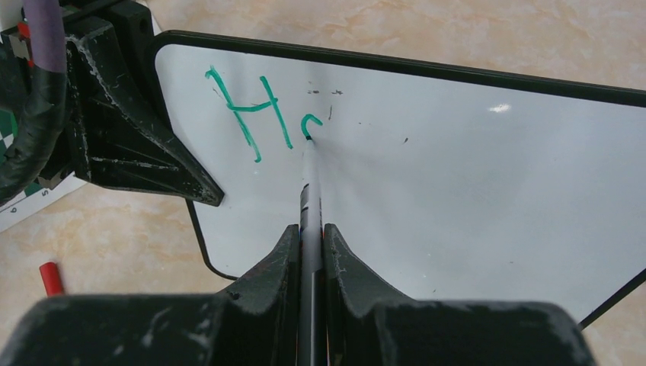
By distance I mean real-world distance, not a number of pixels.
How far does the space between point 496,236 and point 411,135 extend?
0.095m

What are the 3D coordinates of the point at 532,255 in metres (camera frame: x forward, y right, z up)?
(0.216, 0.139, -0.047)

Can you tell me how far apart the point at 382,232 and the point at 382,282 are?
143 millimetres

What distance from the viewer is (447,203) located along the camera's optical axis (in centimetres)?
19.8

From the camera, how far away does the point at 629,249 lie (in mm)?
196

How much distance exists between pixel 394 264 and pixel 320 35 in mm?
249

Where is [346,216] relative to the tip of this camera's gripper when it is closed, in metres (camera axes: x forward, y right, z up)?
(0.069, 0.019, 0.000)

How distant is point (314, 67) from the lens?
0.518 ft

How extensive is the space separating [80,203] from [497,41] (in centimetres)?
46.1

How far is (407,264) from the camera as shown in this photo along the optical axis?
0.242 meters

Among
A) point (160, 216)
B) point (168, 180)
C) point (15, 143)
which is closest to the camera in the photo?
point (15, 143)

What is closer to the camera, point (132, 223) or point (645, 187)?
point (645, 187)

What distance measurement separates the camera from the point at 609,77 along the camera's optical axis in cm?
32.0

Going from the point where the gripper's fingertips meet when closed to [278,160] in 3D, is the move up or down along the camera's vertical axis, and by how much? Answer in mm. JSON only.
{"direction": "up", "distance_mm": 35}

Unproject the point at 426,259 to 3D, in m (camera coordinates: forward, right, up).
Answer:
(0.235, 0.074, -0.053)

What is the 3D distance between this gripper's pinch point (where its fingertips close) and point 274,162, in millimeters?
67

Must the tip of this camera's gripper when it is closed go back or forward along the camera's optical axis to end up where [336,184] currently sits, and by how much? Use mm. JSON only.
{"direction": "forward", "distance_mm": 54}

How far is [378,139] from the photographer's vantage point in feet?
0.580

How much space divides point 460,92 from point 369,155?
5.6 cm

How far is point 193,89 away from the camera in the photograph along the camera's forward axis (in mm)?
177

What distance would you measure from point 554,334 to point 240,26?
39.5cm

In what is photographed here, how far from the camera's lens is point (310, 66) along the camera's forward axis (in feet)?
0.517

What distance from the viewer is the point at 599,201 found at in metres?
0.178

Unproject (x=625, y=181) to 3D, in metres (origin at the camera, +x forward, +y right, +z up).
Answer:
(0.167, 0.155, 0.002)

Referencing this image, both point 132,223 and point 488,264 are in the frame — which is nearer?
point 488,264

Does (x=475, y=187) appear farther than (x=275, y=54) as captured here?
Yes

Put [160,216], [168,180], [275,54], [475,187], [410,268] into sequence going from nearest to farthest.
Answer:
[275,54] < [475,187] < [168,180] < [410,268] < [160,216]
